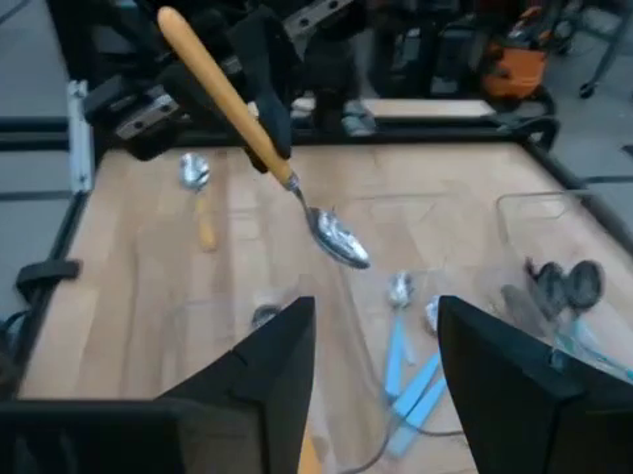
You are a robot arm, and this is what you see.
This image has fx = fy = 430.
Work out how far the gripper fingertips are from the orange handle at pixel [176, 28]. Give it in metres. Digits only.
0.146

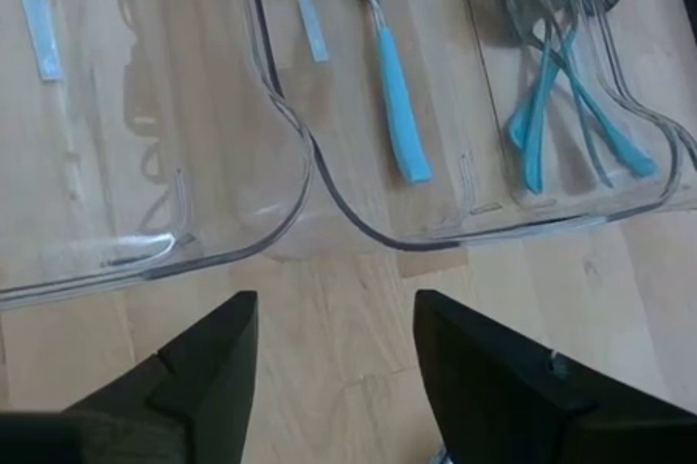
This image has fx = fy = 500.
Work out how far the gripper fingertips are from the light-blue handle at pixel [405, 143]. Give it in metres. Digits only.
0.189

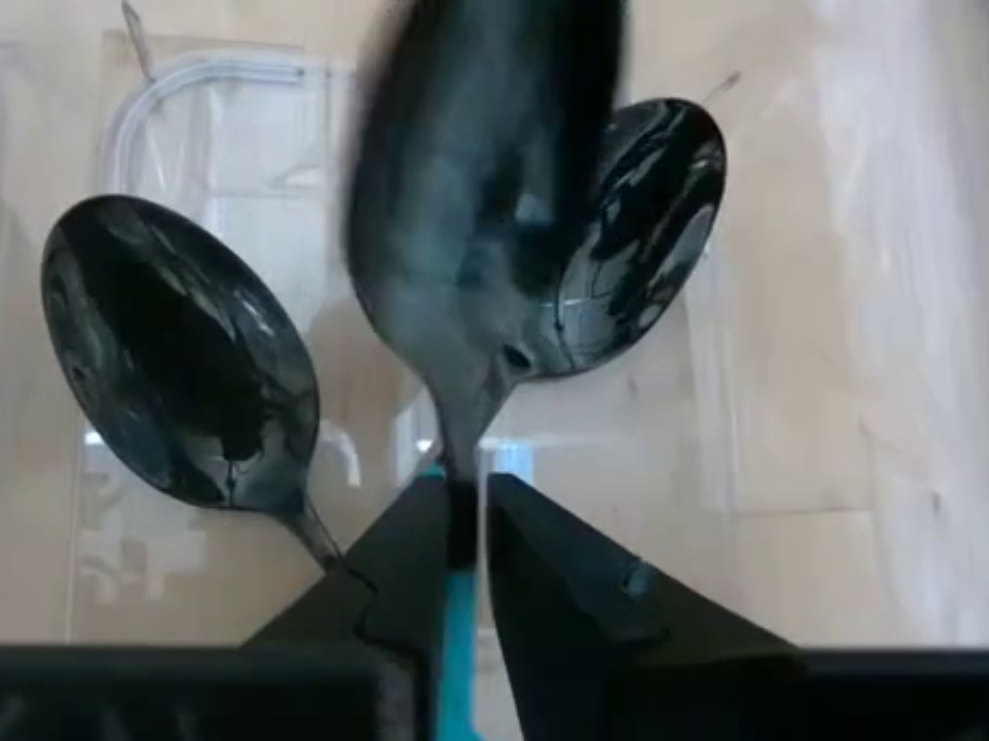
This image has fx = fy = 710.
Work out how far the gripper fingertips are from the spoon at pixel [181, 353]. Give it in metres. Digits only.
0.055

